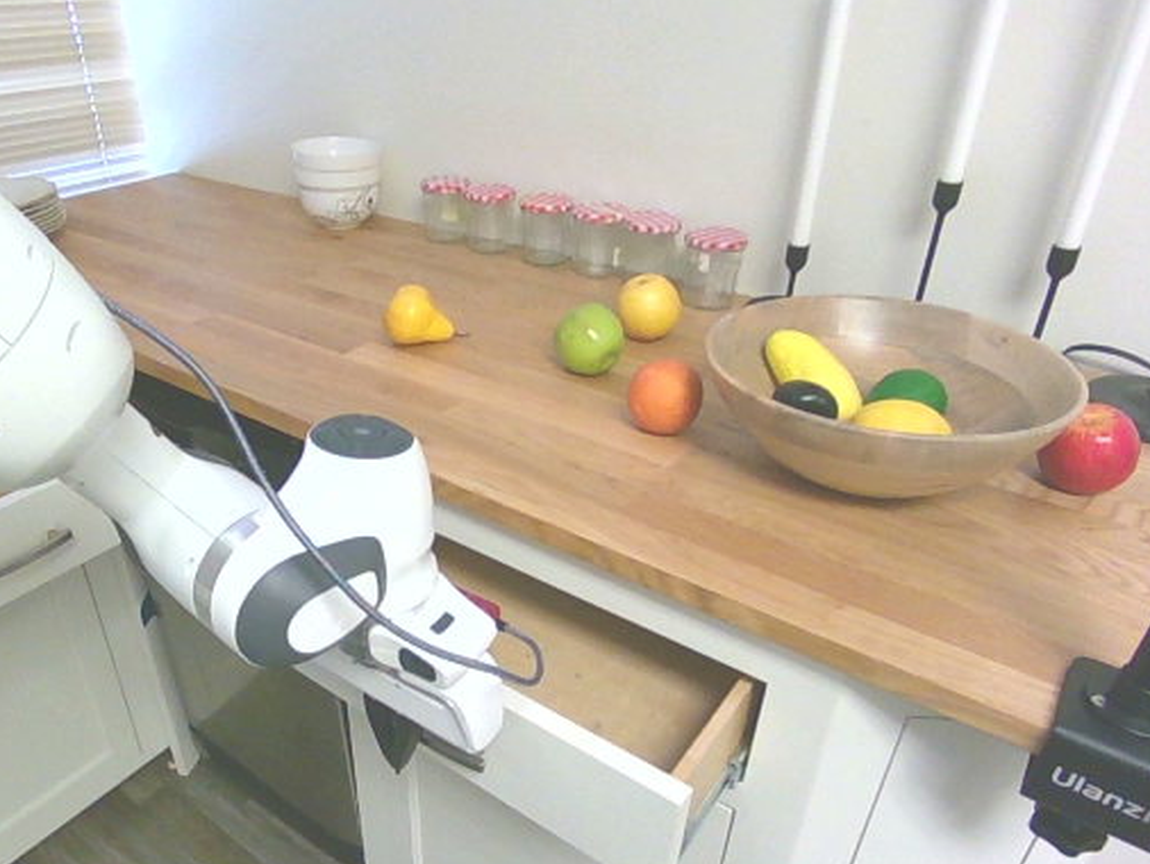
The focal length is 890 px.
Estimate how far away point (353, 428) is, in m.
0.57
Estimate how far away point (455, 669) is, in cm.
61.5
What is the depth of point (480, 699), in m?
0.64
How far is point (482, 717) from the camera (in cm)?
64.7
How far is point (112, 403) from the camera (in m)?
0.38
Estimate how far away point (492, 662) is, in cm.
64.9
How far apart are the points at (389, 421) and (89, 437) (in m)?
0.24
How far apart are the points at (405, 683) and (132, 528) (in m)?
0.24
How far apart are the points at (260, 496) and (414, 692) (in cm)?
20.2
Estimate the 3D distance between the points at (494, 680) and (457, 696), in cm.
3.6
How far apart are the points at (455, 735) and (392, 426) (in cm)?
24.8
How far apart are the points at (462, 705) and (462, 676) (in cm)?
2.1
